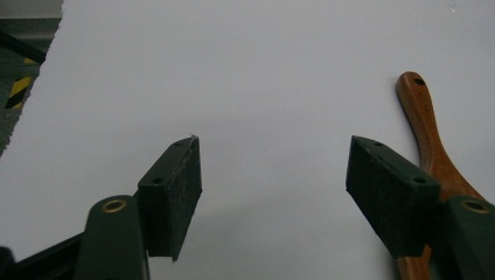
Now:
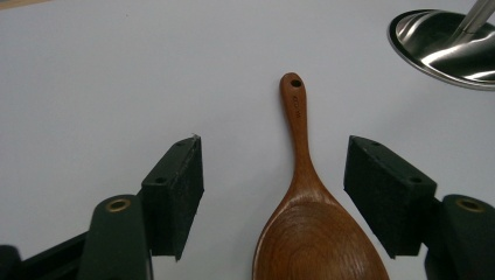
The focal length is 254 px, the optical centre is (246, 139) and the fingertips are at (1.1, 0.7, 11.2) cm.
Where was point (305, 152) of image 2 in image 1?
[438, 143]
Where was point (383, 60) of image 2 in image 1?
out of view
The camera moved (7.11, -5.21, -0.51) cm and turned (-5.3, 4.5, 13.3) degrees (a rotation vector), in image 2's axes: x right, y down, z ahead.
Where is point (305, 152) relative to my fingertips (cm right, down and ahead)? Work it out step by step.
Match in image 1: (438, 143)
Lens distortion: small
With the camera's turn undone = (438, 143) rotated by (5.3, -4.5, -13.3) degrees = (404, 80)
Disparity in x = 404 − 305 = 99 px
Pixels from centre = 404 − 246 = 158 px
Depth = (focal length × move right − pixels from centre × move ahead) ÷ disparity = (254 × 7.11 − 158 × (-0.51)) ÷ 99 = (1805.94 − (-80.58)) ÷ 99 = 1886.52 ÷ 99 = 19.1 cm
Right of the camera = (x − centre x) × depth ÷ focal length = (305 − 246) × 19.1 ÷ 254 = 4.4 cm
Down from the camera = (y − centre y) × depth ÷ focal length = (152 − 139) × 19.1 ÷ 254 = 1.0 cm
From the fingertips = (right, down, depth) − fingertips = (4.4, 1.0, 19.1) − (1.1, 0.7, 11.2) = (3.3, 0.3, 7.9) cm
If I closed now, would that point be between the fingertips? no
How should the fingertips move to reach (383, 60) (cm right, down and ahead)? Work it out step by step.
Match in image 1: out of view, so can't triangulate
Estimated depth ≈ 26.6 cm
Right of the camera ≈ 14.5 cm
Down from the camera ≈ -8.4 cm
From the fingertips = (right, down, depth) − fingertips = (14.5, -8.4, 26.6) − (1.1, 0.7, 11.2) = (13.4, -9.1, 15.4) cm
If I closed now, would that point be between the fingertips? no
